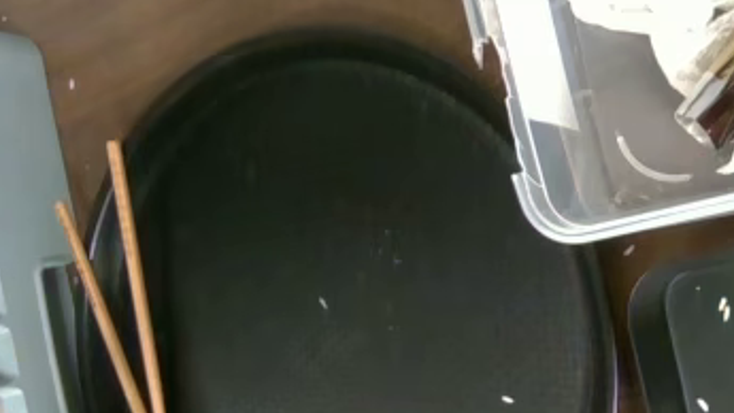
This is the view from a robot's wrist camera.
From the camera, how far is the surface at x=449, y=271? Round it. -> around 36 cm
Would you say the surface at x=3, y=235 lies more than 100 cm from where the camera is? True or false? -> false
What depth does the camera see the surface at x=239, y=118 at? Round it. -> around 44 cm
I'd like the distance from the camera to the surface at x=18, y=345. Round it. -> around 47 cm
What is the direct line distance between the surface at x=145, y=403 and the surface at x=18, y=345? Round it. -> around 8 cm
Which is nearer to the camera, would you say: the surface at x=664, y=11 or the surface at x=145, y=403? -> the surface at x=664, y=11
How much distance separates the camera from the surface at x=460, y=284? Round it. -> around 36 cm
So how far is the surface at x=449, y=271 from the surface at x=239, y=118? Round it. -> around 17 cm
